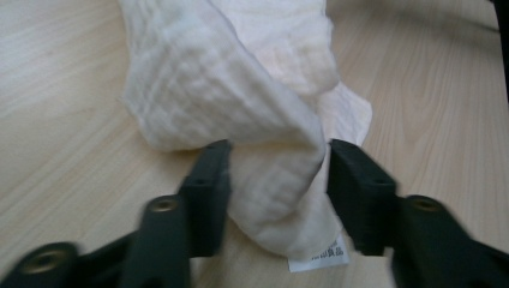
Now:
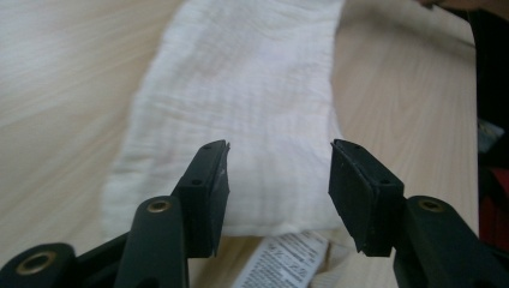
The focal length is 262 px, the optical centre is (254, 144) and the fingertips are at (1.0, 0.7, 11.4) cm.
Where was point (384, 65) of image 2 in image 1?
[385, 70]
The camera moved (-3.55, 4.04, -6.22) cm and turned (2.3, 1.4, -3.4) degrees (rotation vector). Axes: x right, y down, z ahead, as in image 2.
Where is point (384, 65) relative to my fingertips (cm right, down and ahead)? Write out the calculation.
In image 1: (385, 70)
Lens distortion: small
With the camera's turn undone = (385, 70) rotated by (-2.3, -1.4, 3.4) degrees = (380, 90)
Parallax in y = 90 − 65 = 25 px
Pixels from centre = 90 − 144 = -54 px
Depth = (focal length × move down − pixels from centre × move ahead) / parallax = (262 × 4.04 − (-54) × (-6.22)) / 25 = (1058.48 − 335.88) / 25 = 722.6 / 25 = 28.9 cm
Right of the camera = (x − centre x) × depth / focal length = (384 − 254) × 28.9 / 262 = 14.3 cm
Down from the camera = (y − centre y) × depth / focal length = (65 − 144) × 28.9 / 262 = -8.7 cm
Offset = (right, down, depth) − fingertips = (14.3, -8.7, 28.9) − (1.0, 0.7, 11.4) = (13.3, -9.4, 17.5) cm
Between the fingers? no
